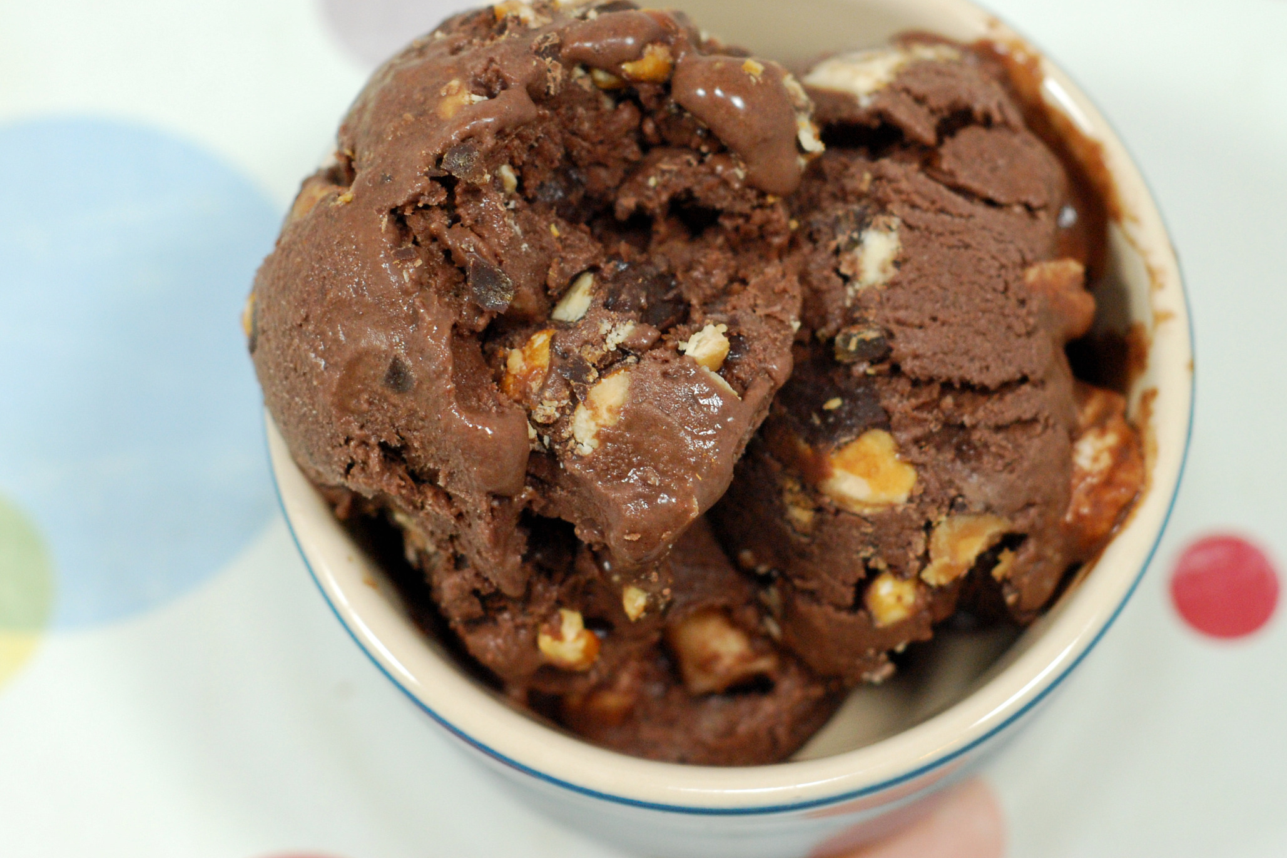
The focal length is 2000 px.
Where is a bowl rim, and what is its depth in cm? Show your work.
Pixel: (864, 760)
Edge pixels: (543, 782), (1119, 138)
Apparent span = sqrt((1119 - 543)^2 + (782 - 138)^2) = 864 px
Real span: about 8.5 cm
Depth = focal length * real span / apparent span = 2000 * 8.5 / 864 = 19.7 cm
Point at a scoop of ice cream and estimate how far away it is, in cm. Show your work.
Pixel: (924, 372)
Edge pixels: (884, 673), (951, 44)
Apparent span = sqrt((951 - 884)^2 + (673 - 44)^2) = 633 px
Real span: about 6.6 cm
Depth = focal length * real span / apparent span = 2000 * 6.6 / 633 = 20.9 cm
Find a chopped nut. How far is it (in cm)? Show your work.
Pixel: (1102, 466)
Edge pixels: (1096, 546), (1108, 390)
Apparent span = sqrt((1108 - 1096)^2 + (546 - 390)^2) = 156 px
Real span: about 1.6 cm
Depth = focal length * real span / apparent span = 2000 * 1.6 / 156 = 20.5 cm
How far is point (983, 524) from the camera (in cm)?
20.6
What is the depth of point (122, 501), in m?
0.249
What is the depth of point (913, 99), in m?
0.217
